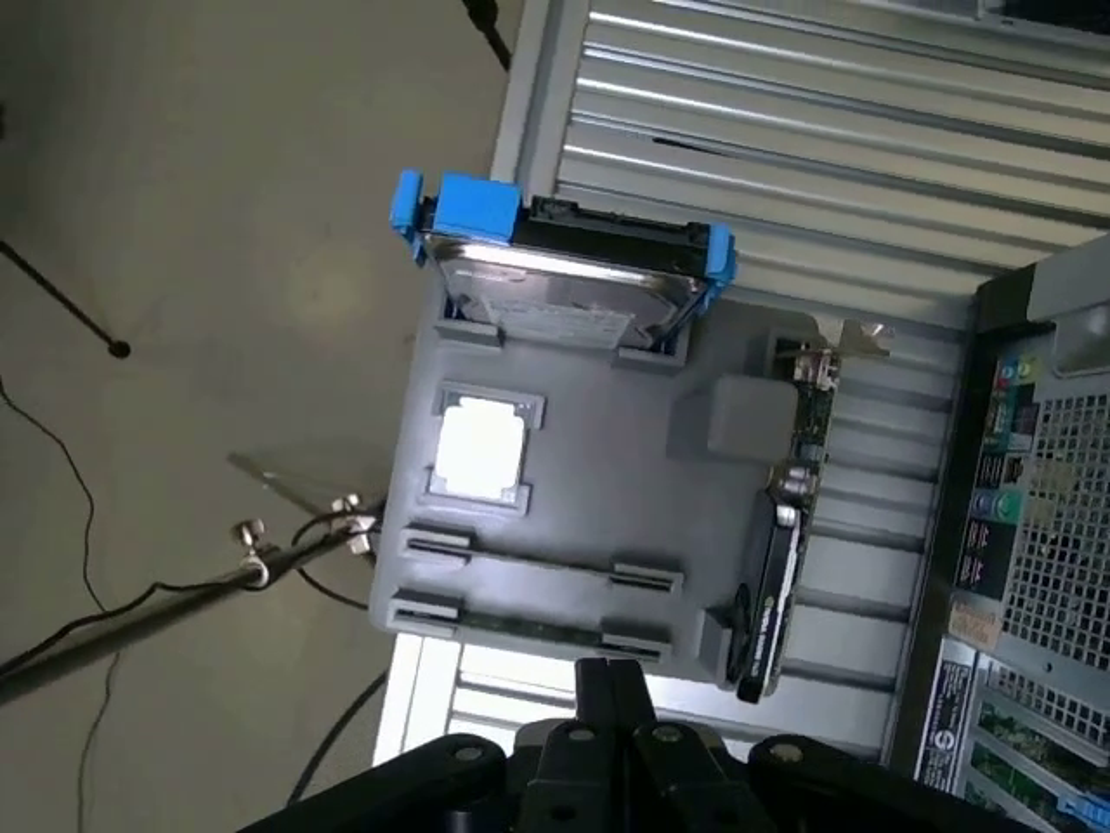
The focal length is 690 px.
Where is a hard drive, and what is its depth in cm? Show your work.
Pixel: (561, 273)
Endpoints: (407, 241), (714, 300)
Apparent size = √((714 − 407)² + (300 − 241)²) = 313 px
Real size ≈ 11.2 cm
Distance from the camera = focal length × real size ÷ apparent size = 690 × 11.2 ÷ 313 = 24.7 cm
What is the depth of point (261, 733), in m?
1.205
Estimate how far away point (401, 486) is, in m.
0.369
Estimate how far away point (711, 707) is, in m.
0.373
